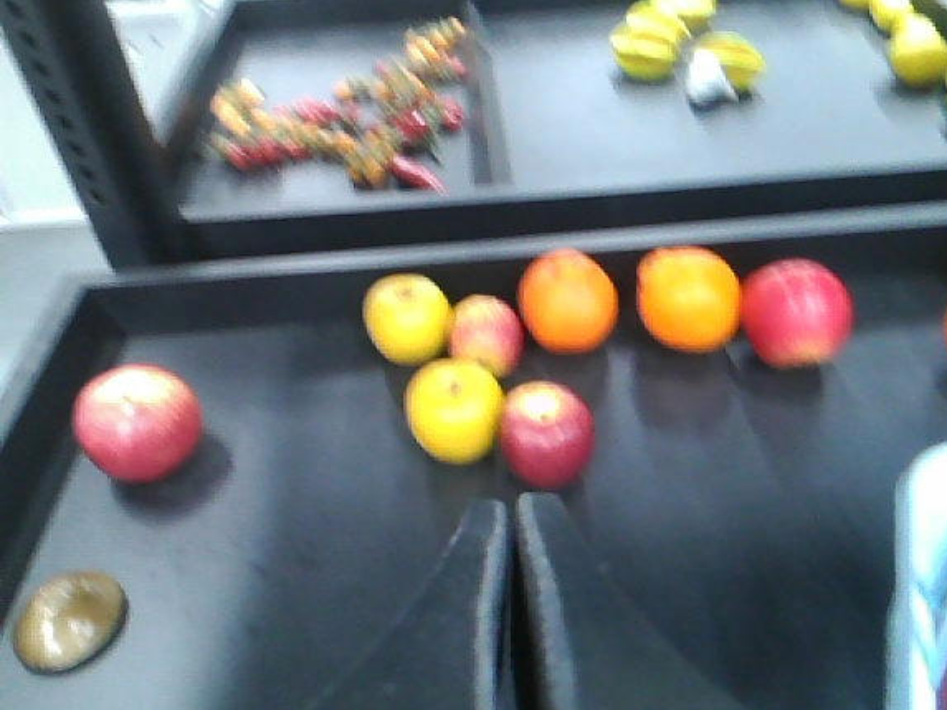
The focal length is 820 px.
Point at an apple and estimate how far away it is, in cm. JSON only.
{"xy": [138, 415], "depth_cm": 64.1}
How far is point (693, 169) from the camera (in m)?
1.03
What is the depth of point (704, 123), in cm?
112.3
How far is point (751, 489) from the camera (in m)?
0.66
